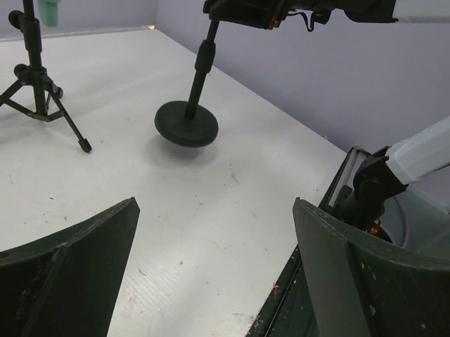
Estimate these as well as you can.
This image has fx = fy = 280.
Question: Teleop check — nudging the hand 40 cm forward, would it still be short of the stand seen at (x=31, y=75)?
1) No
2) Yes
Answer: 1)

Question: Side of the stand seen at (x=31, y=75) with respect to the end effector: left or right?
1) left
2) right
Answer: 1)

